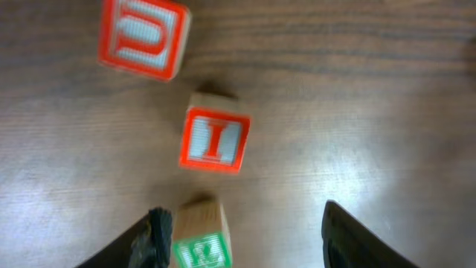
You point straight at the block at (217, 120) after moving 1 centimetre to the left and 3 centimetres up.
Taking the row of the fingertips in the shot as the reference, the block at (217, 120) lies above it.
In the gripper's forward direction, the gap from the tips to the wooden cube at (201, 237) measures 2 centimetres.
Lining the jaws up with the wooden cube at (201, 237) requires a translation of 2 centimetres to the left and 3 centimetres down.
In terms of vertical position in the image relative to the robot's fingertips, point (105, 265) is further down.
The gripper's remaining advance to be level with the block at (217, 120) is 3 centimetres.
